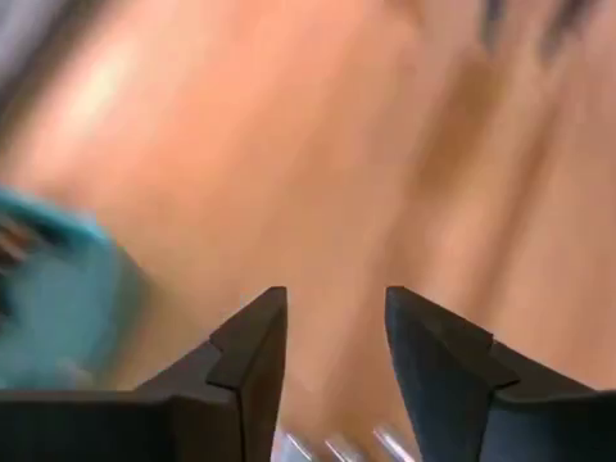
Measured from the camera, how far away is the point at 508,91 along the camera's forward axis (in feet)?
1.04

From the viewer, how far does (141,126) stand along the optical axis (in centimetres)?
33.3

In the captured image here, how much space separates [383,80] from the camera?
0.33m

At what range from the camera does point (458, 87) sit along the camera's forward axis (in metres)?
0.32

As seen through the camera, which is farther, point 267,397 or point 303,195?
point 303,195

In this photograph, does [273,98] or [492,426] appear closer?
[492,426]

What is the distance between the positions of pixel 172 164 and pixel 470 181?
0.730 feet

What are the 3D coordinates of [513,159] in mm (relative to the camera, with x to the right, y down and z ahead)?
(148, -51, 300)

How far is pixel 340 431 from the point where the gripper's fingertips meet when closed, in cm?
18.3

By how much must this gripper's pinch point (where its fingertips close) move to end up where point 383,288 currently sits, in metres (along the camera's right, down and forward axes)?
(0.041, 0.019, 0.172)

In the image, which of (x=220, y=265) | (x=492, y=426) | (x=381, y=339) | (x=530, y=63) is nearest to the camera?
(x=492, y=426)

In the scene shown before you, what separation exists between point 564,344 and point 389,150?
0.17 meters

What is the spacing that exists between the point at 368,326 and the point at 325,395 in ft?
0.17

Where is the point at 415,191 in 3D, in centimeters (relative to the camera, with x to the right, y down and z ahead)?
(7.7, -2.8, 29.9)

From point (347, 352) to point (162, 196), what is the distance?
177 mm

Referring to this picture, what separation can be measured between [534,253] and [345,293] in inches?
5.11

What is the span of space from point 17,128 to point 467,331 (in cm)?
39.3

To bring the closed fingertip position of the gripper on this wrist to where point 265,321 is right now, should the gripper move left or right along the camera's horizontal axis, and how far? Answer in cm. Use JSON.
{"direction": "left", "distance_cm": 1.8}

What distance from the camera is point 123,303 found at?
0.27 m

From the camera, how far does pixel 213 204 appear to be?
0.31m

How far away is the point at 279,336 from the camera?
8.6cm

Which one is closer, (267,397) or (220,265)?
(267,397)

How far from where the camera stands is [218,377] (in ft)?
0.20

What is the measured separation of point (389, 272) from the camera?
0.28 metres

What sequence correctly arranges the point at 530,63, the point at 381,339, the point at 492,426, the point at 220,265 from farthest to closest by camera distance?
the point at 530,63 → the point at 220,265 → the point at 381,339 → the point at 492,426

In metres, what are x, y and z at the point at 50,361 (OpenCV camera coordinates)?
(-0.177, 0.090, 0.282)

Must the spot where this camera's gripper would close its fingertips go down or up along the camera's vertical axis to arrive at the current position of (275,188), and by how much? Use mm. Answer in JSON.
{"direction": "up", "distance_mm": 52}
